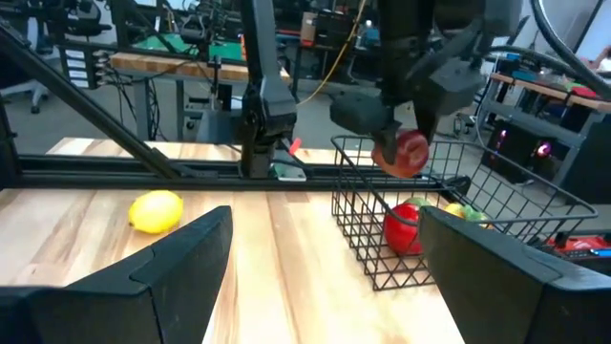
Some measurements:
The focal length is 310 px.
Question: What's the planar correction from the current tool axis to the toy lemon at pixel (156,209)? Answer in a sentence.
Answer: Move the gripper 19.5 centimetres to the left and 12.4 centimetres down.

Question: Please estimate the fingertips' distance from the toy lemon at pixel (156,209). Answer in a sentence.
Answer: The distance separating the toy lemon at pixel (156,209) from the fingertips is 33.7 centimetres.

